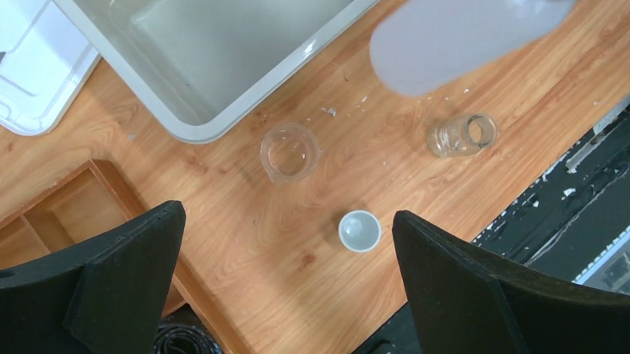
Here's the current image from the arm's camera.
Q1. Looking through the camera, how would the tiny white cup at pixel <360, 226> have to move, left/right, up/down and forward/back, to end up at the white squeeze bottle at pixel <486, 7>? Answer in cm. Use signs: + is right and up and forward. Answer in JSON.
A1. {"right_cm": 1.6, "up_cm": 14.3, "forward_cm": -22.9}

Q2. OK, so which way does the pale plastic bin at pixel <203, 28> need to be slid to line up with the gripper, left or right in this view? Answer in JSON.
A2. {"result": "right"}

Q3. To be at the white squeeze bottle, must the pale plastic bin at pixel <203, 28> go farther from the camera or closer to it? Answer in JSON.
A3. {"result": "closer"}

